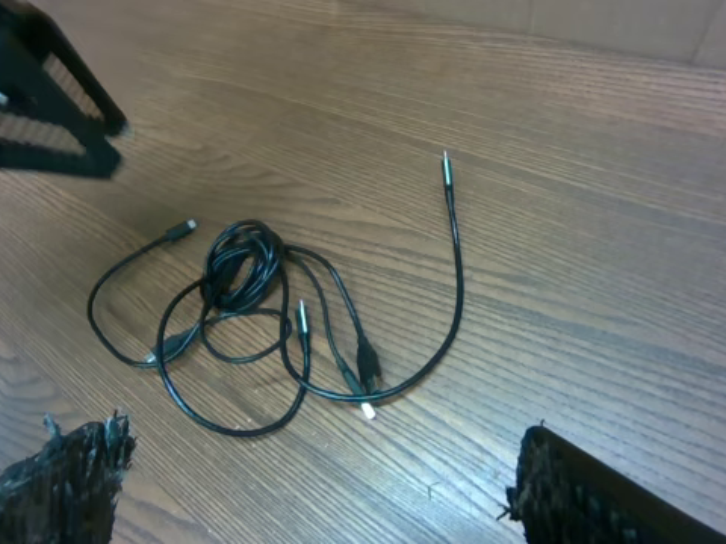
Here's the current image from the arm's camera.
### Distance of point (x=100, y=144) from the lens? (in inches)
9.5 in

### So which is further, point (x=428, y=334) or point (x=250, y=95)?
point (x=250, y=95)

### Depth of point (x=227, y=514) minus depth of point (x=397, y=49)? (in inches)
-7.7 in

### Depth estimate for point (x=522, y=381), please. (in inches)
13.9 in

